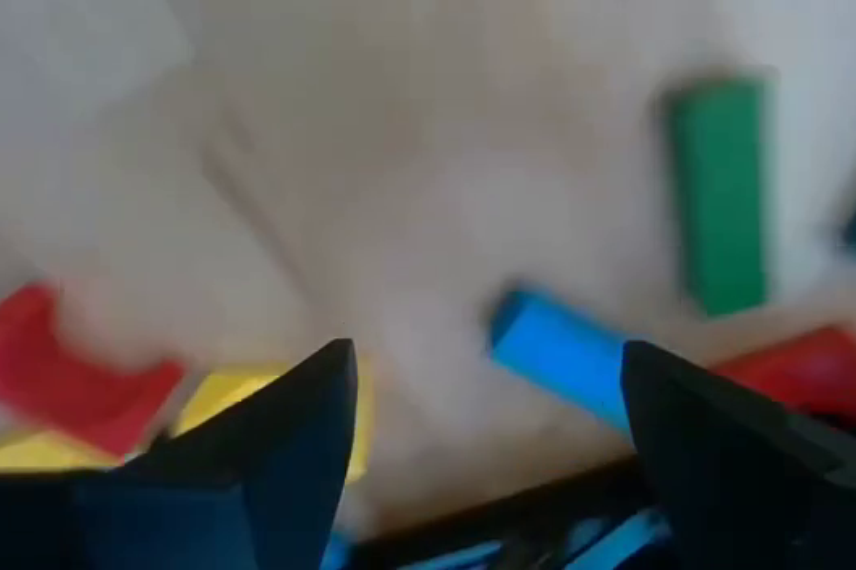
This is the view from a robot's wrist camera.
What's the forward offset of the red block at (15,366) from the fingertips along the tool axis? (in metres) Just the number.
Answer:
0.053
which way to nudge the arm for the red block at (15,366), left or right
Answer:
left
